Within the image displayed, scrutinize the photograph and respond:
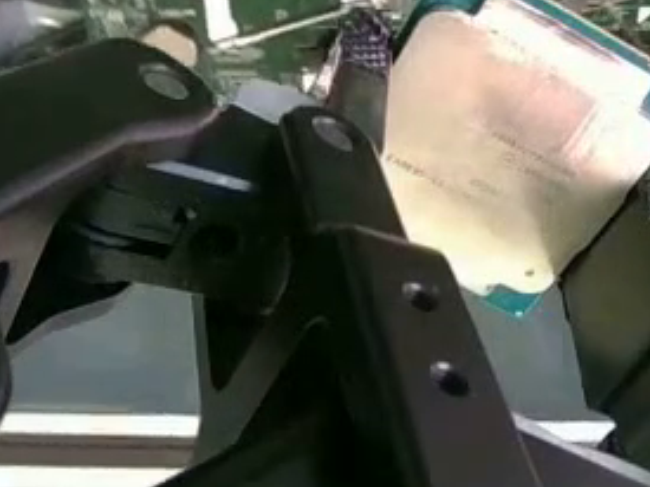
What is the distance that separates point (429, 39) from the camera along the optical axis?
0.132 m

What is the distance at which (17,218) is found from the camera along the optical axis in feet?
0.275

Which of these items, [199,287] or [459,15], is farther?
[459,15]

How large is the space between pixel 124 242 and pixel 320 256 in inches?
1.00

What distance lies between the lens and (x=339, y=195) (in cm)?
10.0

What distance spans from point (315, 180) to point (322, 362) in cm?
2.2

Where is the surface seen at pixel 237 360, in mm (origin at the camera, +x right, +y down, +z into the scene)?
(-10, 13, 108)

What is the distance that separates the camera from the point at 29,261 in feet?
0.302

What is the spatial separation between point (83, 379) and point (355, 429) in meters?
0.196

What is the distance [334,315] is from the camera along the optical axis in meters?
0.086

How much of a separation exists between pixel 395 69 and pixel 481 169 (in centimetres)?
2.1

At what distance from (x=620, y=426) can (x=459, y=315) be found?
5.2cm

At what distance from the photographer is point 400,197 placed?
14.8cm

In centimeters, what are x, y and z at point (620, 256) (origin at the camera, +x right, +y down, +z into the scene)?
(4.6, 0.2, 14.2)

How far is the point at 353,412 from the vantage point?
0.255 ft

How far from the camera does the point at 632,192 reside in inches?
5.73

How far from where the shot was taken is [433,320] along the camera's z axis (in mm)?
84

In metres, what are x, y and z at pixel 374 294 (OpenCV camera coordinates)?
(0.005, 0.004, 0.083)

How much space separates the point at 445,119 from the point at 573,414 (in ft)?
0.425
